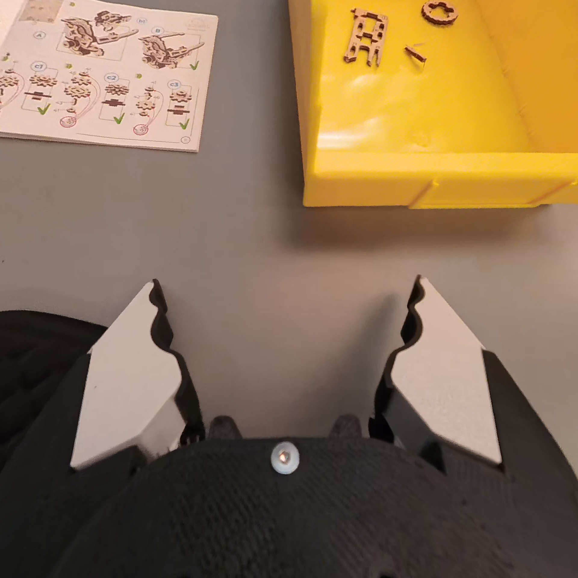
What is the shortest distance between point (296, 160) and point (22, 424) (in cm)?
20.7

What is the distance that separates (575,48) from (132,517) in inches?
12.99

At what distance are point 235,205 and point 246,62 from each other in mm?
133

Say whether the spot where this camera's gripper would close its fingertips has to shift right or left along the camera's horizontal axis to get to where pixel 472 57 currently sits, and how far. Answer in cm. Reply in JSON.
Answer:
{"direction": "right", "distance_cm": 16.5}

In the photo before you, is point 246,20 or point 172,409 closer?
point 172,409

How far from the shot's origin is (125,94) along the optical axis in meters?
0.179

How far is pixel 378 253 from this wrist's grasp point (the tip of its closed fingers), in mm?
62

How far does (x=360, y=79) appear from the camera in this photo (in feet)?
0.653

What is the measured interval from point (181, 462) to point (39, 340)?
4.63 inches

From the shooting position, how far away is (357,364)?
14.1 centimetres

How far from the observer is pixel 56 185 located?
6.17 inches

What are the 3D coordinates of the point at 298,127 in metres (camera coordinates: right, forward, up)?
(0.007, 0.184, 0.123)

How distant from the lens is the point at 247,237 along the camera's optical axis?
0.517 feet

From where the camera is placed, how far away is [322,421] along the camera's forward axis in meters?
0.132

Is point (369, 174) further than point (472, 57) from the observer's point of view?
No

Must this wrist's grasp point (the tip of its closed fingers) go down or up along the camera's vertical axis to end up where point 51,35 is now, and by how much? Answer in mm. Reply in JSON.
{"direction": "up", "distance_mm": 182}

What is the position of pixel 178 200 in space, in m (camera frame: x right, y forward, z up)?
(-0.073, 0.161, 0.059)

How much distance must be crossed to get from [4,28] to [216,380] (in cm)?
30.6

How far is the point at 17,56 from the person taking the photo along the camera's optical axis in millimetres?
178

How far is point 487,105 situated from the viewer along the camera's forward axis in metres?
0.202

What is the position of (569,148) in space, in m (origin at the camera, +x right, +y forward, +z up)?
(0.200, 0.173, 0.100)

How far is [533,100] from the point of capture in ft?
0.634

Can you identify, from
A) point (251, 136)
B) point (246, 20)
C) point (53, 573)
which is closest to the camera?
point (53, 573)

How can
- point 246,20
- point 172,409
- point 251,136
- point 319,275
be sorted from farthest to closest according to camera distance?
point 246,20 > point 251,136 > point 319,275 > point 172,409

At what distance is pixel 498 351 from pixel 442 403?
123 mm

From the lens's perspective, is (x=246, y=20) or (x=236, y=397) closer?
(x=236, y=397)

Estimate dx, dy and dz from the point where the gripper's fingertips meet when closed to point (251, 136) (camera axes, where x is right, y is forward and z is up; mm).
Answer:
(-26, 26, 99)
